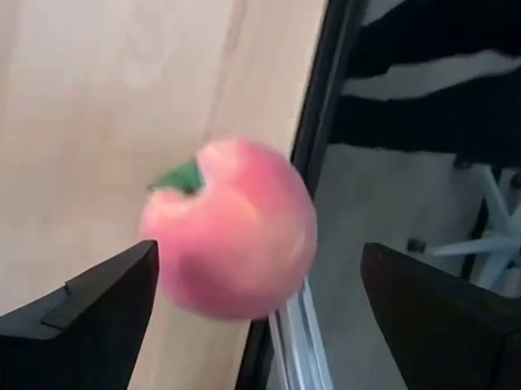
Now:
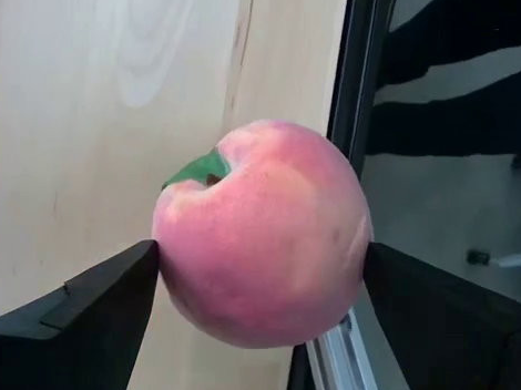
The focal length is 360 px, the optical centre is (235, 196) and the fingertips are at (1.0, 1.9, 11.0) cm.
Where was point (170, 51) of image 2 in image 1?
[170, 46]
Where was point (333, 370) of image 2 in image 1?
[289, 333]
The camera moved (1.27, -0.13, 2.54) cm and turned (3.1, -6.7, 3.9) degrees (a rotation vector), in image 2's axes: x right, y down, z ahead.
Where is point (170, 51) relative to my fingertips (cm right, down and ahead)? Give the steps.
Match in image 1: (170, 46)
Lens distortion: small
With the camera's turn undone = (170, 46) rotated by (-3.1, 6.7, -3.9) degrees = (205, 74)
Shift in x = 205 - 170 = 35 px
Pixels from centre = 205 - 235 = -30 px
Depth = (focal length × move right - pixels from centre × move ahead) / shift = (360 × 1.27 - (-30) × 2.54) / 35 = (457.2 - (-76.2)) / 35 = 533.4 / 35 = 15.2 cm
Right of the camera = (x - centre x) × depth / focal length = (170 - 235) × 15.2 / 360 = -2.7 cm
Down from the camera = (y - centre y) × depth / focal length = (51 - 196) × 15.2 / 360 = -6.1 cm
Offset = (right, down, depth) - fingertips = (-2.7, -6.1, 15.2) - (1.0, 1.9, 11.0) = (-3.7, -8.0, 4.2) cm
Between the fingers? no
